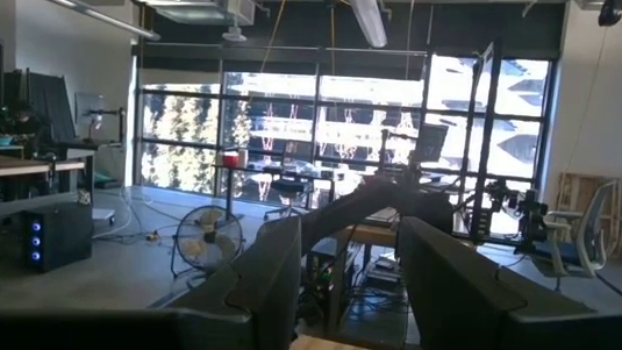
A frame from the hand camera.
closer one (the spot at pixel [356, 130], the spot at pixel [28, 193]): The spot at pixel [28, 193]
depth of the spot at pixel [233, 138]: 491 cm
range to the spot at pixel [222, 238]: 314 cm
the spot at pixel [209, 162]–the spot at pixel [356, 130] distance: 198 cm
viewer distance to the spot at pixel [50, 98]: 363 cm
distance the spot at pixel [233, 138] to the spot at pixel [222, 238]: 205 cm
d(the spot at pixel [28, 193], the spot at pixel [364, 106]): 337 cm
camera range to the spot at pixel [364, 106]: 447 cm
